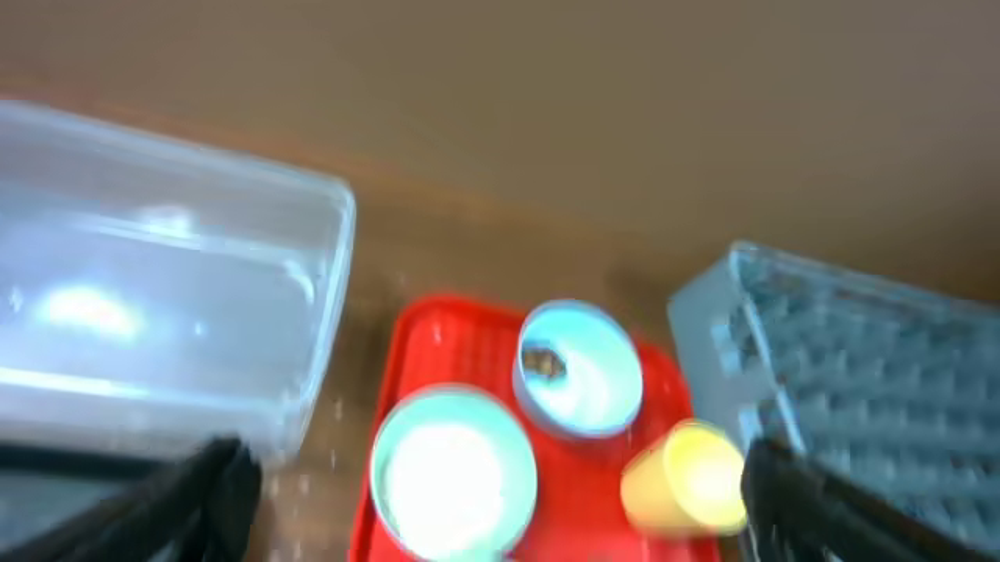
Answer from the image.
Along the approach direction, how far is the cup past the fingertips (centimetres)?
About 20.5 centimetres, forward only.
What forward distance along the gripper's axis separates the fingertips from the tub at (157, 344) (centimetres)?
I'd say 24.4 centimetres.
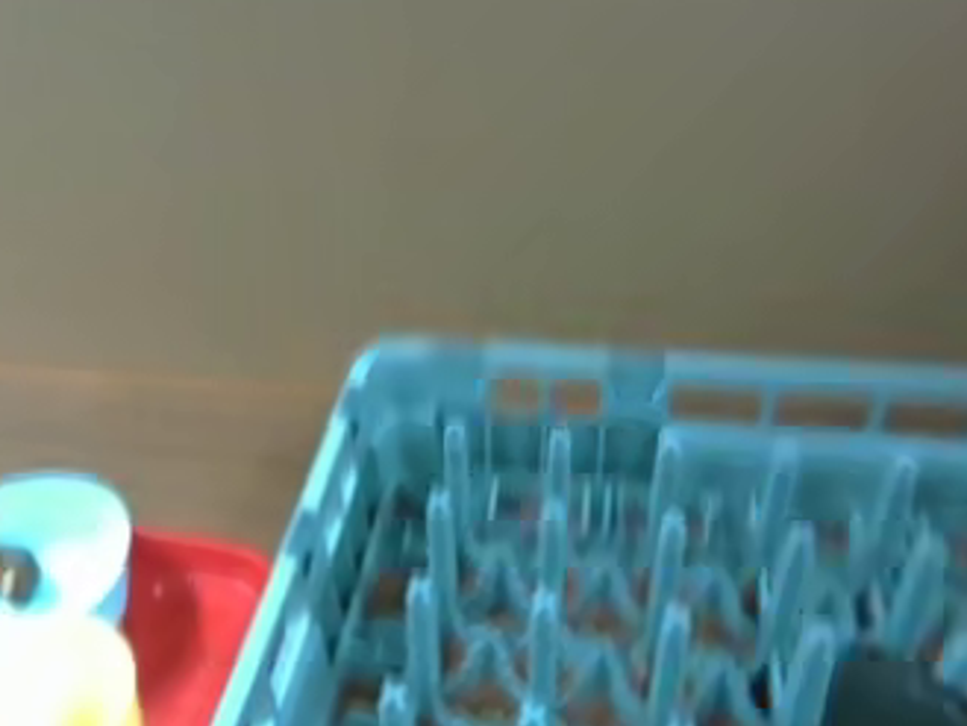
Along the approach direction, how far is the cup at (48, 698) past the fingertips (centimetres)?
About 23.7 centimetres, forward only.
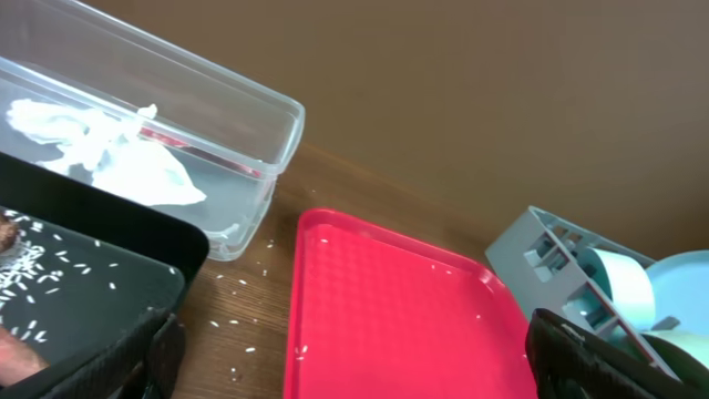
Along the approach direction, how far is the black tray at (111, 279) past the fingertips (centimetres)?
About 13.4 centimetres, forward only.
